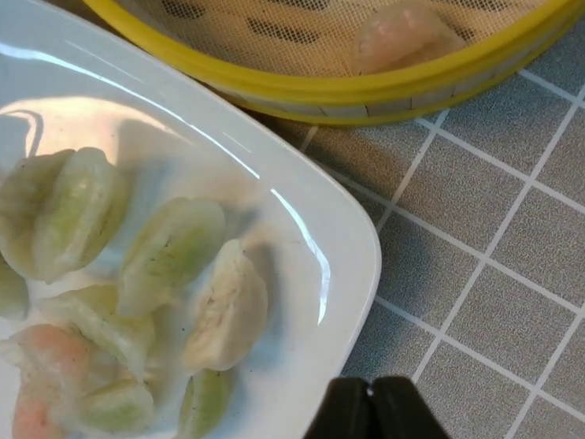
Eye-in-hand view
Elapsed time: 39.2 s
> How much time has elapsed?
39.2 seconds have elapsed.
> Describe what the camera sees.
A white plate holding several green, pale and pinkish dumplings sits on a grey surface with a tile pattern. Above it is part of a round, yellow-rimmed steamer basket with a dumpling inside. Dark gripper tips show at the bottom edge.
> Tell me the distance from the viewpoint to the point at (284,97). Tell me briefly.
Roughly 26.5 centimeters.
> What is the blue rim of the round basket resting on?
The rim is yellow; it's on the grey tiled surface.
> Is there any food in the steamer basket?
Yes, there is a dumpling in it.
